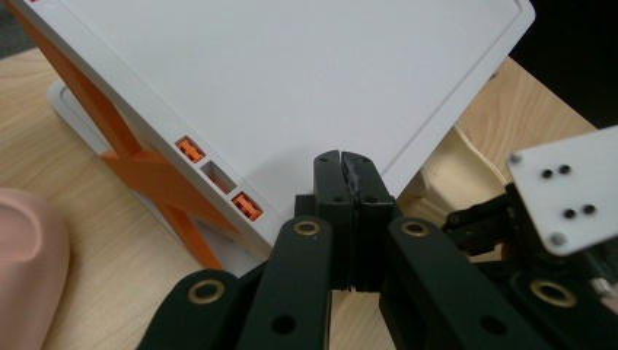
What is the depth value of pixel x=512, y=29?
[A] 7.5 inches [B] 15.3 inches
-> A
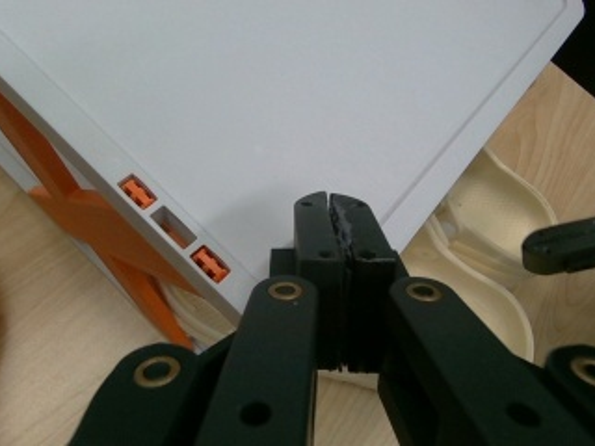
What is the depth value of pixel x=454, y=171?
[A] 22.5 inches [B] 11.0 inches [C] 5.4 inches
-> C
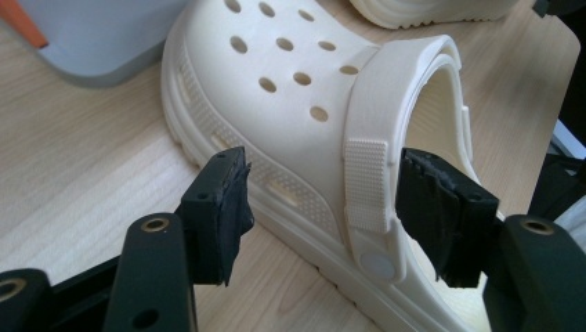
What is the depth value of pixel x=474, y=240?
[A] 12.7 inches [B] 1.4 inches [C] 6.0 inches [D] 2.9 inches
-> D
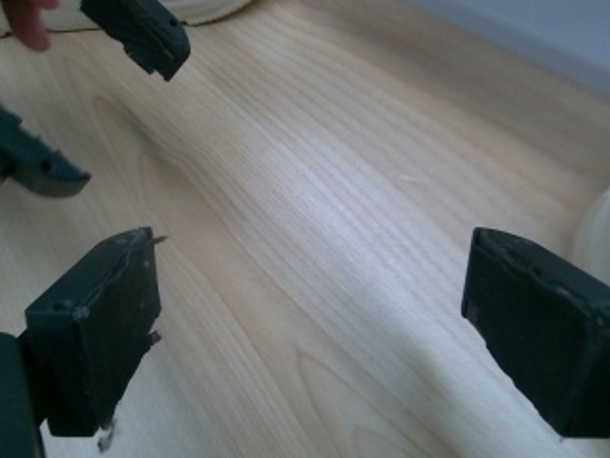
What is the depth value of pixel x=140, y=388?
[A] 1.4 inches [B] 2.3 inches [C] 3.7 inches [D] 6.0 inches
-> D
